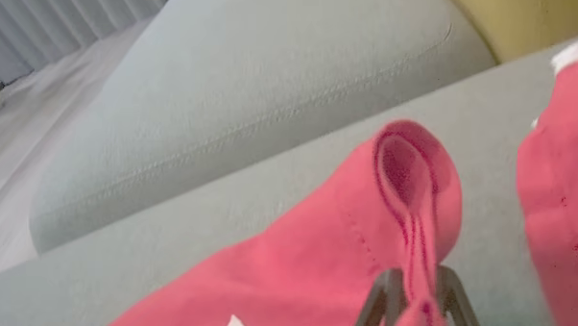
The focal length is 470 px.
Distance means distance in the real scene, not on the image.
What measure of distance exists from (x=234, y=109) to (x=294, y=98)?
0.065m

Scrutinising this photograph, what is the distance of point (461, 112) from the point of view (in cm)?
26.9

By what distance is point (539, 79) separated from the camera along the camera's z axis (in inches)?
10.46

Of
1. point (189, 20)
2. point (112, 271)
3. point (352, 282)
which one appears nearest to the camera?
point (352, 282)

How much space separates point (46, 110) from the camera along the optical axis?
276.9cm

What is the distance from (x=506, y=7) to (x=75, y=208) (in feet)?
1.591

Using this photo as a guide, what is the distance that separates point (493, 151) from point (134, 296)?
0.197m

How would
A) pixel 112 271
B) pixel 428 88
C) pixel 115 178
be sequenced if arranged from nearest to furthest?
pixel 112 271 < pixel 428 88 < pixel 115 178

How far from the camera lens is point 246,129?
1.700ft

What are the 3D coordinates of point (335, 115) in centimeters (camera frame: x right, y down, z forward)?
(4.7, -4.7, 49.4)

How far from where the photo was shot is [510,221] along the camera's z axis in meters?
0.172

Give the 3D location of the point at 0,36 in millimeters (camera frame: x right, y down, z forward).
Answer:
(-1892, -820, 3881)

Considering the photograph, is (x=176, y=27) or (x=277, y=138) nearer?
(x=277, y=138)

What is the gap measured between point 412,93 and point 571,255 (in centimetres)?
38.0

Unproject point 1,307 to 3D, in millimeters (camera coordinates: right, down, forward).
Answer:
(-182, 94, 342)

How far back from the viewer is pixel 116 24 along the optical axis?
12.448ft

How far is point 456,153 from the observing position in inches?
9.13

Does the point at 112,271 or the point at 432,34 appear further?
the point at 432,34

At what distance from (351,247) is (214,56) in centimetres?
53.3

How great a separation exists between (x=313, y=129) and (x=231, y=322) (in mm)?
365

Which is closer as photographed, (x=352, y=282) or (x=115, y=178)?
(x=352, y=282)

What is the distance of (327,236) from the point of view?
0.141 metres

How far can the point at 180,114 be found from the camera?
56.5 centimetres
